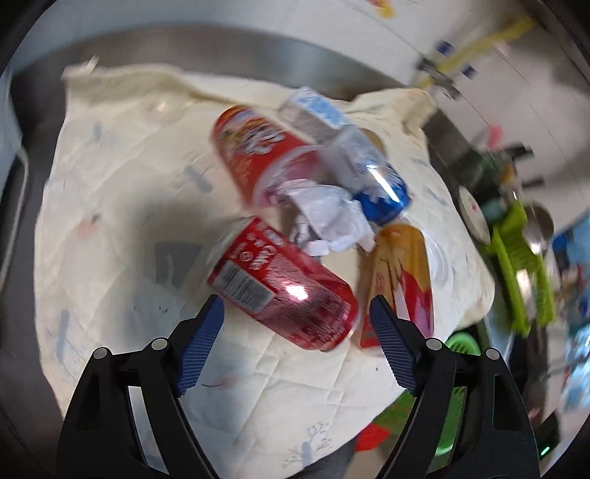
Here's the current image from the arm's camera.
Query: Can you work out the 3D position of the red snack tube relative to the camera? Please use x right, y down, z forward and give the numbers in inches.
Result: (-1.3, -2.9, 7.2)
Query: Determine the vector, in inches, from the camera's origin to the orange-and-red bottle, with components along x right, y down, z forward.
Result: (4.0, 1.3, 7.9)
